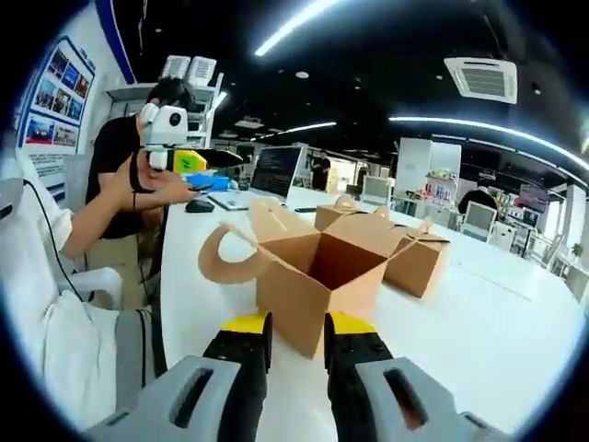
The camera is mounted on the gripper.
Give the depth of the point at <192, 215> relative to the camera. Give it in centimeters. roughly 53.6 cm
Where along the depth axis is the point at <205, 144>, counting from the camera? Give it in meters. roughly 1.773 m
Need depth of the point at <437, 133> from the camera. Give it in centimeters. roughly 360.8 cm
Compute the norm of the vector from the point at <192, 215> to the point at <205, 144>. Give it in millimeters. roughly 1614 mm
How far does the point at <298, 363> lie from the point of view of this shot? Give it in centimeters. roughly 13.9 cm
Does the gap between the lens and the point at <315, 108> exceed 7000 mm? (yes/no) no
